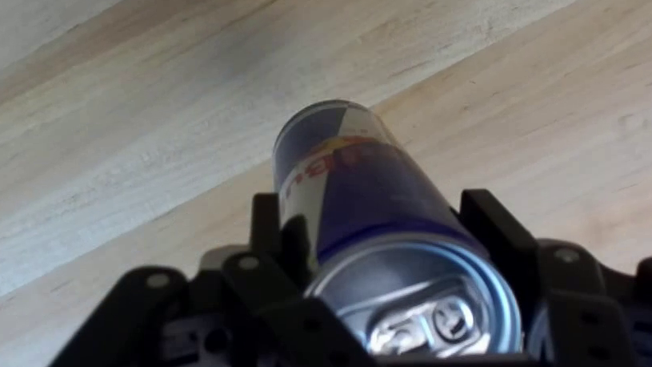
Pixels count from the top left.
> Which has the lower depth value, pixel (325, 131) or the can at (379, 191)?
The can at (379, 191) is closer to the camera.
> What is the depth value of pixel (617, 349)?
Its depth is about 3.8 in.
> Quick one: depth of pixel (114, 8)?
The depth is 10.0 in.
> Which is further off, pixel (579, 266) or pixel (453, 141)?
It would be pixel (453, 141).
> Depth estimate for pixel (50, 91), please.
Close to 10.4 in.
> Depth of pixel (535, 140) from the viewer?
Approximately 12.0 in.
